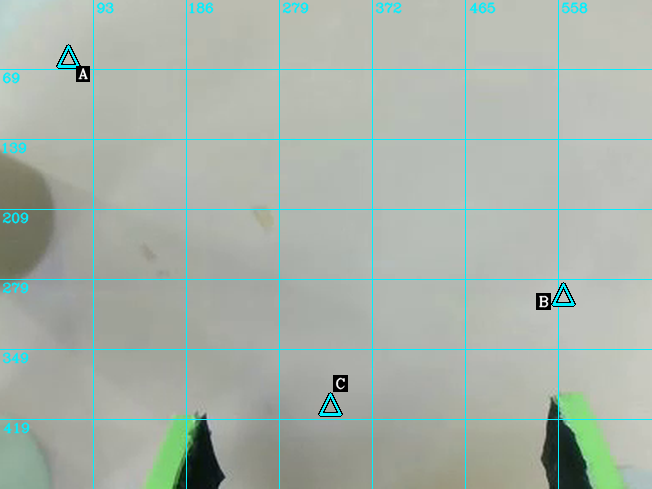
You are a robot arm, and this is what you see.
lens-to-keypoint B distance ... 0.246 metres
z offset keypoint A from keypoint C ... 0.052 metres
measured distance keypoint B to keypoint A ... 0.283 metres
